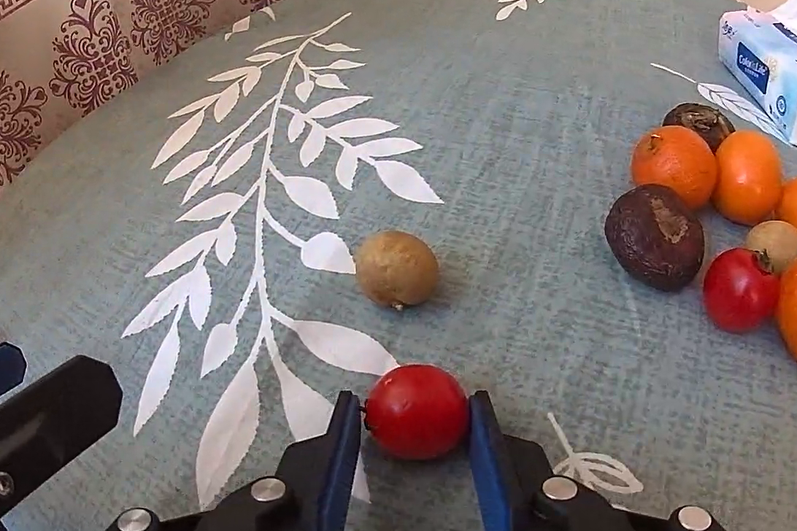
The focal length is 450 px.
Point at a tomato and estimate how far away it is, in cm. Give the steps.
Position in the image: (416, 409)
Endpoints: (365, 412), (468, 412)
Size in pixels = 468 − 365 = 103 px
Physical size ≈ 2.8 cm
Distance from the camera = focal length × physical size / size in pixels = 450 × 2.8 / 103 = 12.2 cm
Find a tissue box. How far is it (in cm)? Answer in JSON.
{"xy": [761, 54], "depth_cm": 19.4}
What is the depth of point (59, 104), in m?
0.31
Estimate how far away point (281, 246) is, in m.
0.18
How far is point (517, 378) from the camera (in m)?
0.14
